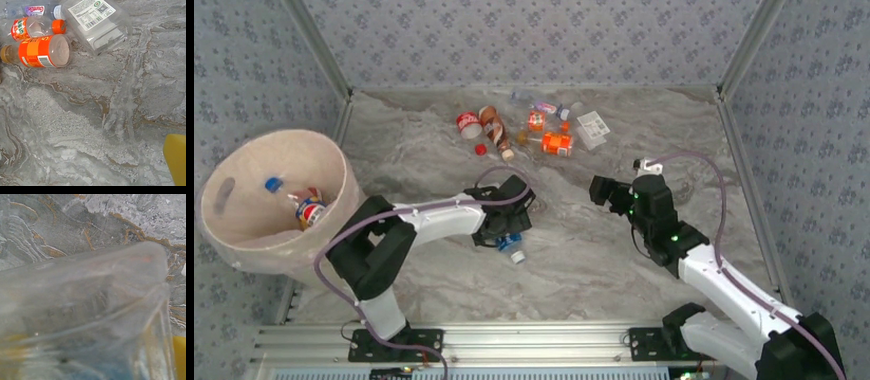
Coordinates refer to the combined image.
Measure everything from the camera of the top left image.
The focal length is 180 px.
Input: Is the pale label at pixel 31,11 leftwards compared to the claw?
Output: Yep
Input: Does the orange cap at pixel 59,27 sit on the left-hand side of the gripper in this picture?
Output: Yep
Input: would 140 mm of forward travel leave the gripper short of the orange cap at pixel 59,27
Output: Yep
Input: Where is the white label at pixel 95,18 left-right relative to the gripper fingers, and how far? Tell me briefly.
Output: Something like 34 mm right.
